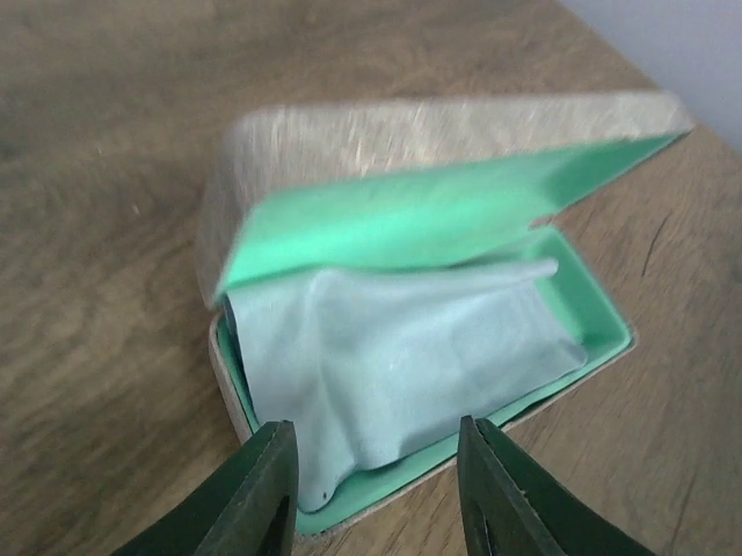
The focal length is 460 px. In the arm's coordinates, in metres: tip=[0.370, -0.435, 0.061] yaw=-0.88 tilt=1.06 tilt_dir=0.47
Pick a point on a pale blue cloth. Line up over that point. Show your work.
Pale blue cloth: at (375, 361)
Spot straight below the gripper: (330, 476)
Offset right in the picture ~ 0.013 m
Offset up in the picture ~ 0.035 m
Picture right, in the arm's axes = (cos(yaw), sin(yaw)) = (cos(-0.88), sin(-0.88)) = (0.637, -0.771)
Picture up, in the arm's axes = (-sin(yaw), cos(yaw)) = (0.771, 0.637)
Move = offset right * picture right + offset up * picture up = 0.013 * (0.637, -0.771) + 0.035 * (0.771, 0.637) = (0.035, 0.012) m
New position = tip + move = (0.370, -0.435) + (0.035, 0.012) = (0.405, -0.423) m
Length of the move = sqrt(0.035**2 + 0.012**2) = 0.037 m
Lined up before the move (within 0.02 m)? 0.037 >= 0.02, so no
